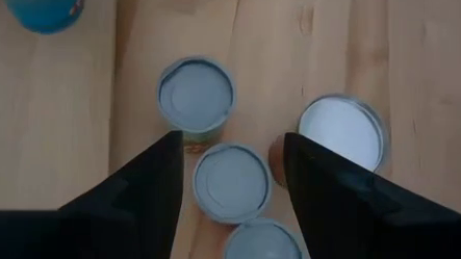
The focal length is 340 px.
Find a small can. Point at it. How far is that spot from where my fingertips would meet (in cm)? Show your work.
Where the fingertips would meet: pixel (240, 151), depth ≈ 11.0 cm
Small can: pixel (197, 85), depth ≈ 27.7 cm
Forward = object depth - fingertip depth = 27.7 - 11.0 = 16.7 cm
Right of the fingertips ≈ -2.0 cm
Down from the fingertips ≈ -2.5 cm
Distance = sqrt(forward^2 + right^2 + down^2) = sqrt(16.7^2 + (-2.0)^2 + (-2.5)^2) = 17.0 cm
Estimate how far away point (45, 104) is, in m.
0.297
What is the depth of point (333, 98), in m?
0.260
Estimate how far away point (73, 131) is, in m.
0.289
